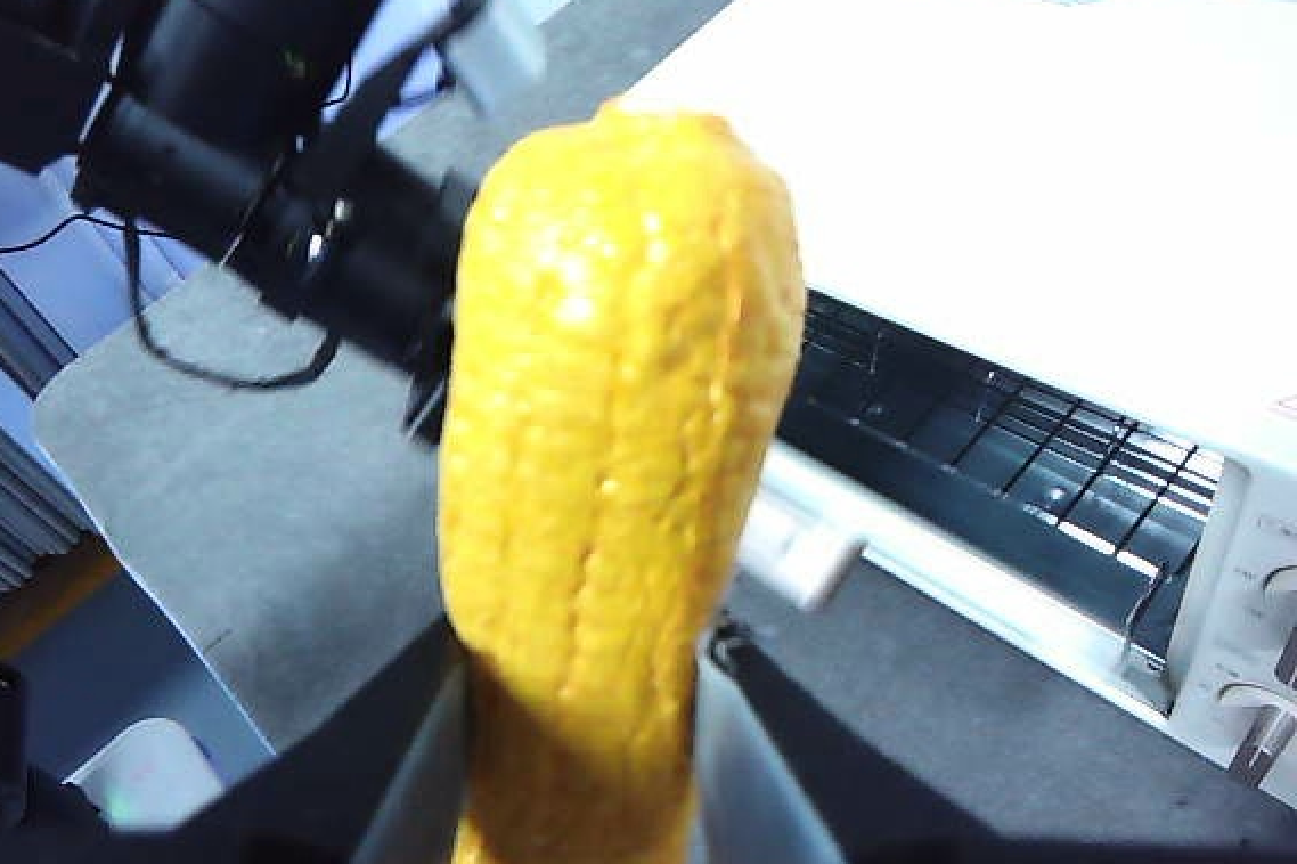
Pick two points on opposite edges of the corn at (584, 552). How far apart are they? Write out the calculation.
Real span ≈ 3.3 cm
Edges: (438, 538), (733, 567)
Span in the image = √((733 - 438)² + (567 - 538)²) = 296 px
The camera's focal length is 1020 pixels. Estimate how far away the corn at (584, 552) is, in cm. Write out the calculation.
Depth = focal length × real span / span in the image = 1020 × 3.3 / 296 = 11.4 cm
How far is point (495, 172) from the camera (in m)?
0.11
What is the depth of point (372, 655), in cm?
55.3
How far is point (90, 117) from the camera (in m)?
0.29
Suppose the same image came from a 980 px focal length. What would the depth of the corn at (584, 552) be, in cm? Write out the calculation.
Depth = focal length × real span / span in the image = 980 × 3.3 / 296 = 10.9 cm
